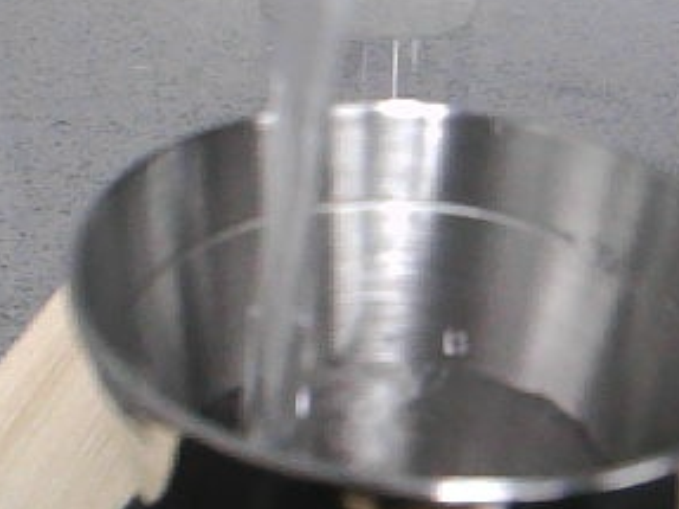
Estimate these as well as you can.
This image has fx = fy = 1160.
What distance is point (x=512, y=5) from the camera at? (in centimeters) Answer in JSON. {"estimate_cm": 59.3}
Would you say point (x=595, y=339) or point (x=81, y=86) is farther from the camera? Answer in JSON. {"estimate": "point (x=81, y=86)"}
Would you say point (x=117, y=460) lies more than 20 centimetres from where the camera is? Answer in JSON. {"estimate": true}
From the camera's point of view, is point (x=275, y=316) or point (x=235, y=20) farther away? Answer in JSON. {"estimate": "point (x=235, y=20)"}
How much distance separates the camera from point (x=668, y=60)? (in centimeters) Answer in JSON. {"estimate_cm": 53.4}
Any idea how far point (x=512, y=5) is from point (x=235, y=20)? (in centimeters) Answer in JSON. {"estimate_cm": 14.5}
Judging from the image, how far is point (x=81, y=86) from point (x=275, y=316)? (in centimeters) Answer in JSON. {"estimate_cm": 40.4}
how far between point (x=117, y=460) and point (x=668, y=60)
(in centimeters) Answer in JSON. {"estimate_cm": 36.2}
